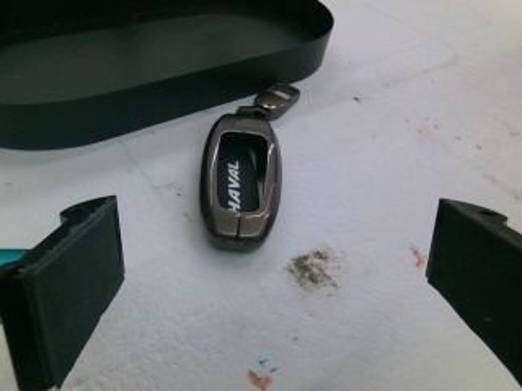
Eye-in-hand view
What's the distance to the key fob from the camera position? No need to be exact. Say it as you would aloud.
Eight inches.
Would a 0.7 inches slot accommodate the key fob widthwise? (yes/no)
No.
